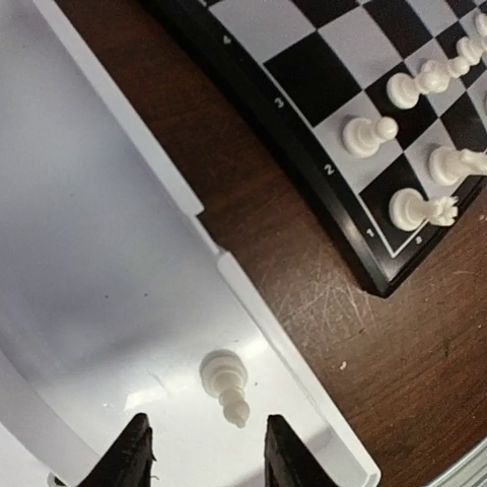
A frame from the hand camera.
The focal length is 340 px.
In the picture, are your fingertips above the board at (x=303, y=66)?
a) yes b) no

b

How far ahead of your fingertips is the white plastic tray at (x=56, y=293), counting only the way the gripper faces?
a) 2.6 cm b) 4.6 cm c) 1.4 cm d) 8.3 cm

b

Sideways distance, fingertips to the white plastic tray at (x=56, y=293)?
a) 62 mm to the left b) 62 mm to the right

a

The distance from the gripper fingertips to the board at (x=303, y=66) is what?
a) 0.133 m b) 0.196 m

a

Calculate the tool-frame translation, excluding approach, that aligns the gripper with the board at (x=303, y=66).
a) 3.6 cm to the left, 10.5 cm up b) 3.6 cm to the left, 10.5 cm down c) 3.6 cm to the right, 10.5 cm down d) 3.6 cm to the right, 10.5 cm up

d

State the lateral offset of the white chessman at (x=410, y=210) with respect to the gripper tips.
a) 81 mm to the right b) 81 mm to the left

a

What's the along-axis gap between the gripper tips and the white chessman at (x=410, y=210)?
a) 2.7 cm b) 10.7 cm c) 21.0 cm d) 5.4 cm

d

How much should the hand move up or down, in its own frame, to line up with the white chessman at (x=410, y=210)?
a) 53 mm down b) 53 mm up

b

